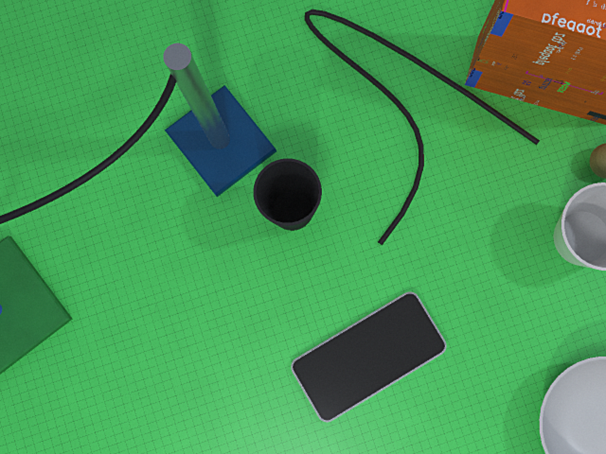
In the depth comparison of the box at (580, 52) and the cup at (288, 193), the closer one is the box.
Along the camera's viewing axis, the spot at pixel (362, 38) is 1007mm out.
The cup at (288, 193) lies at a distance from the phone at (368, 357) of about 203mm.
